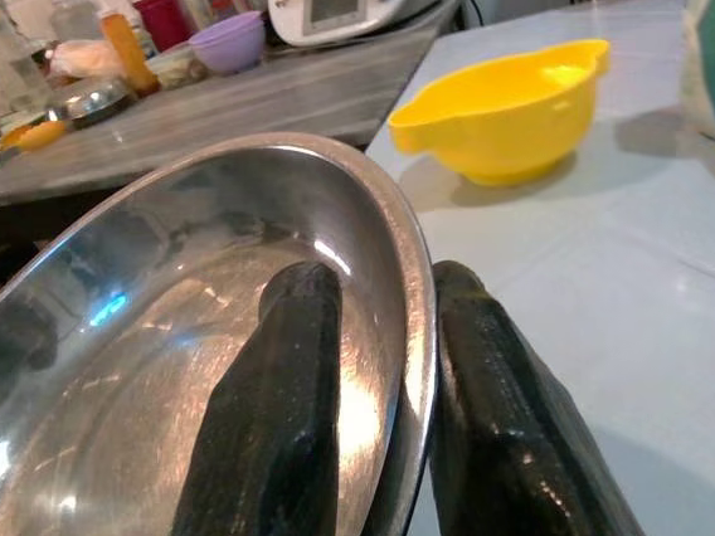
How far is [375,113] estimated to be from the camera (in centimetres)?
50.5

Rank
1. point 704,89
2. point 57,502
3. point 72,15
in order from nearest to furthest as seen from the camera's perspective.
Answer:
point 57,502 → point 704,89 → point 72,15

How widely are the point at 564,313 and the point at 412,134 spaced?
0.12m

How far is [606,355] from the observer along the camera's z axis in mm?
179

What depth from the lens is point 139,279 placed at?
0.18 metres

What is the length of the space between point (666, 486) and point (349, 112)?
0.46m

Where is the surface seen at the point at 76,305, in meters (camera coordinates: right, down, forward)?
(-0.099, 0.013, 0.180)

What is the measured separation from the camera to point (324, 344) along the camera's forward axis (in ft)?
0.23

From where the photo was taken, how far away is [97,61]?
996mm

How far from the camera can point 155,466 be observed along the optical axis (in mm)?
145

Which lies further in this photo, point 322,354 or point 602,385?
point 602,385

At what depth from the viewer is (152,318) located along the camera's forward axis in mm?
179

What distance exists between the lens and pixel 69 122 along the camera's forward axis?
3.029ft

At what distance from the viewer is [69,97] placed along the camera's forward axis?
0.93 m

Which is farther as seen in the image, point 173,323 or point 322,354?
point 173,323

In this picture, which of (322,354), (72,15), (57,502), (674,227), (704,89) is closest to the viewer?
(322,354)

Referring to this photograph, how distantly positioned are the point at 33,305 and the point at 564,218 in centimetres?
23.4

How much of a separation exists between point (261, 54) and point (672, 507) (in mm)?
950

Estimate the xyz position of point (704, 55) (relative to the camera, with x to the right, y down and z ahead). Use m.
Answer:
(0.176, -0.107, 0.261)

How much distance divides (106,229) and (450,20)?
799 millimetres

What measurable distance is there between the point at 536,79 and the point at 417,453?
1.036 ft

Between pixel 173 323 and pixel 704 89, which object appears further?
pixel 704 89

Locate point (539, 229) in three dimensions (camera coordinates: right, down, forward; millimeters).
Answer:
(91, -19, 257)
